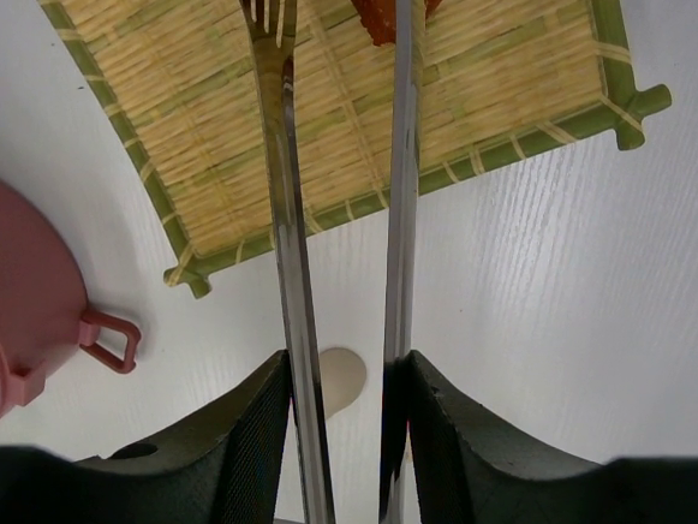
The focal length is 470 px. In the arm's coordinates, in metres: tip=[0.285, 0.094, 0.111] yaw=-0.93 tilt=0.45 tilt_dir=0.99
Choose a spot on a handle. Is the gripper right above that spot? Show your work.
Handle: pixel (95, 321)
Where the gripper would land: (380, 247)
Gap right in the picture ≈ -0.166 m
Gap up in the picture ≈ -0.056 m
Picture right, in the arm's axes = (cos(yaw), sin(yaw)) = (cos(-0.93), sin(-0.93)) = (0.598, -0.802)
Picture up, in the arm's axes = (-sin(yaw), cos(yaw)) = (0.802, 0.598)
Move = gap right · picture right + gap up · picture up = -0.166 · (0.598, -0.802) + (-0.056) · (0.802, 0.598) = (-0.144, 0.100) m
New position = tip + move = (0.285, 0.094) + (-0.144, 0.100) = (0.141, 0.194) m
Length of the move = √((-0.144)² + 0.100²) = 0.175 m
Lined up (within 0.02 m)? 0.175 ≥ 0.02, so no
